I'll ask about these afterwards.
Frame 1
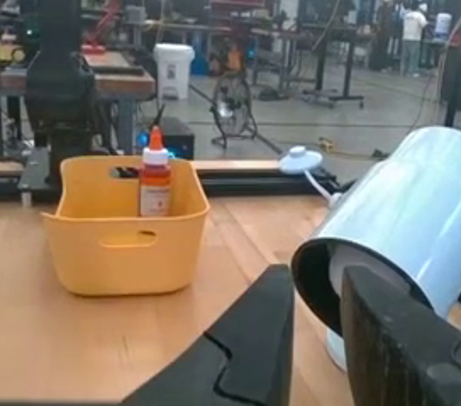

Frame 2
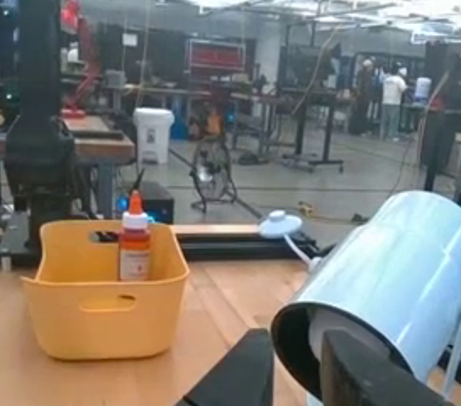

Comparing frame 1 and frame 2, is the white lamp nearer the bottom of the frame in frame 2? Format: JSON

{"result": "yes"}

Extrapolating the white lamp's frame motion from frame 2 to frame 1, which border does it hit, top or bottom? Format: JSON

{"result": "top"}

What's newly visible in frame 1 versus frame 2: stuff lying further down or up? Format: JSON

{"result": "down"}

